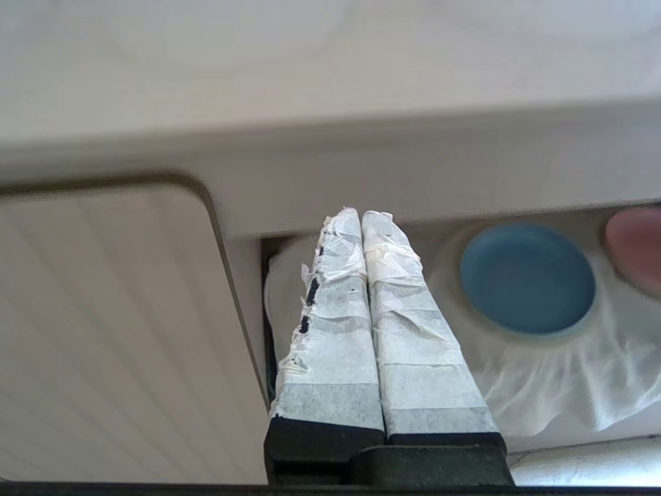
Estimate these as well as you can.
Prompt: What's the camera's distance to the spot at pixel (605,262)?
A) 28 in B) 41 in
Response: A

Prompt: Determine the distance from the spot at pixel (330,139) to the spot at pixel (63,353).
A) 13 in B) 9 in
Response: A

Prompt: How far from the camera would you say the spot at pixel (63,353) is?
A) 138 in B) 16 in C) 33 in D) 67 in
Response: B

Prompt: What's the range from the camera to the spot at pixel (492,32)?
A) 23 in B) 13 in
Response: B

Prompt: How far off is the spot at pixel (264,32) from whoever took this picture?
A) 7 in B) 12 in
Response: B

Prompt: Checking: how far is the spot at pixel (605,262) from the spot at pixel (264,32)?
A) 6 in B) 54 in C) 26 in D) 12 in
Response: C

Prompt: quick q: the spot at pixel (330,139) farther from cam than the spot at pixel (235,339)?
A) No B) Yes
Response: A

